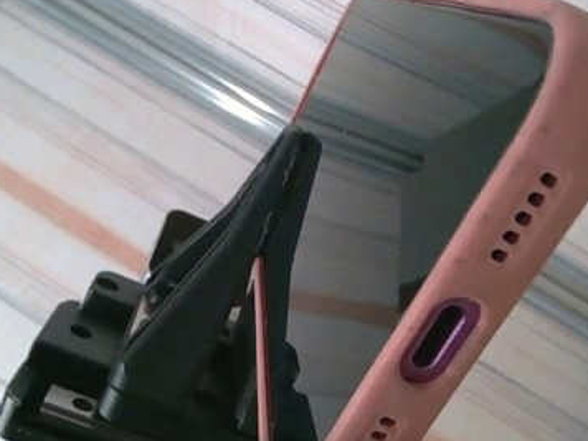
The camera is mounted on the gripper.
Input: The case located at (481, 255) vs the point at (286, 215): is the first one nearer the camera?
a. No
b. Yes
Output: b
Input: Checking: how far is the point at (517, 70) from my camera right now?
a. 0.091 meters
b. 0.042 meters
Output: a
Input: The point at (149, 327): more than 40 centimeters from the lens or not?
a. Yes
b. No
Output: b
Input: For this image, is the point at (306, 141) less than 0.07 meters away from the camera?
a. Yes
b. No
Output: b
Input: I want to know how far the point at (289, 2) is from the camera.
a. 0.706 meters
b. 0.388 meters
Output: a
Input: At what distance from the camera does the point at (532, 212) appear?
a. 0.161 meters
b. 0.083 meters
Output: b
